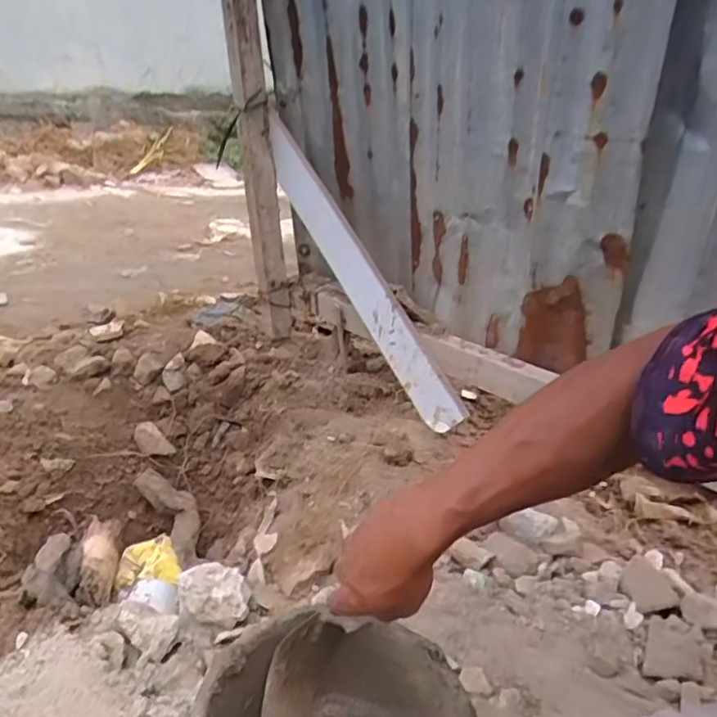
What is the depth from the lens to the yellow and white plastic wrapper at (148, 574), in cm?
94.2
